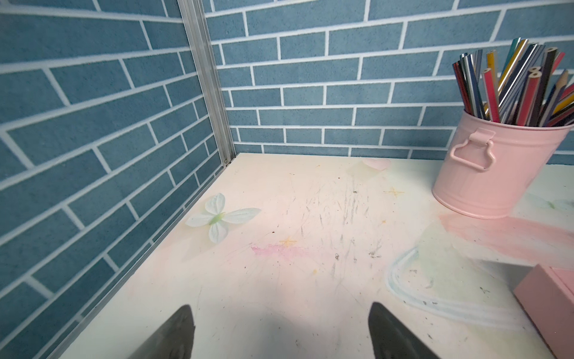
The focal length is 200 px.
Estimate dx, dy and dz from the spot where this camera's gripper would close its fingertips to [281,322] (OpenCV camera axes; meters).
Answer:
(0.003, 0.065, 0.105)

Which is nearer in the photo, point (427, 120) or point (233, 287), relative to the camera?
point (233, 287)

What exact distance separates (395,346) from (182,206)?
43.6cm

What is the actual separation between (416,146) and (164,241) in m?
0.51

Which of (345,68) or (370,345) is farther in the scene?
(345,68)

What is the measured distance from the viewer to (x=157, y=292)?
0.780ft

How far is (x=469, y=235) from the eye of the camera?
25.5cm

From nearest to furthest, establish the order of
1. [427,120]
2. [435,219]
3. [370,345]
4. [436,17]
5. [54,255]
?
[370,345], [54,255], [435,219], [436,17], [427,120]

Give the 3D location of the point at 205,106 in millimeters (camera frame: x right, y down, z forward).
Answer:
(-174, -197, 475)

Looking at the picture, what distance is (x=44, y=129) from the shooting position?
217mm

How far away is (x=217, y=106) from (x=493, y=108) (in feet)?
1.55

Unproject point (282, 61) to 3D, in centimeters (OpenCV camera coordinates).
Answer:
(0.5, -25.9, 41.4)

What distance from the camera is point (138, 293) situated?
0.24m

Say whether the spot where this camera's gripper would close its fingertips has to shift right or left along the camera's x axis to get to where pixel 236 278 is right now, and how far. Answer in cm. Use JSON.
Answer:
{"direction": "left", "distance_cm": 5.0}

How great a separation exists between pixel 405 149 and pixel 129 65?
0.53 m

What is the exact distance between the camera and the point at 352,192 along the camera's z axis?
1.140ft

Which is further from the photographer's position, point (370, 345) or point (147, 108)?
point (147, 108)

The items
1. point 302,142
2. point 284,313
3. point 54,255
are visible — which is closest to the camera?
point 284,313

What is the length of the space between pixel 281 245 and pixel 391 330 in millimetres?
206

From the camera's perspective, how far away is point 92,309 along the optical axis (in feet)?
0.91

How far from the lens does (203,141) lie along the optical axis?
0.47m

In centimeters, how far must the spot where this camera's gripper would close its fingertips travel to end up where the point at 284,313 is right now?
12.7

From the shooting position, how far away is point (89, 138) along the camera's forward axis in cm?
25.7

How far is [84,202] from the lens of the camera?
0.843ft

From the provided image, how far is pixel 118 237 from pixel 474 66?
0.51 meters

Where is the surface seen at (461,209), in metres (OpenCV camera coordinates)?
(0.257, 0.017, 0.283)

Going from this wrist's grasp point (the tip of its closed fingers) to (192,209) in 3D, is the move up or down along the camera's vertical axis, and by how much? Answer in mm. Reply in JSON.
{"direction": "up", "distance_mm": 29}
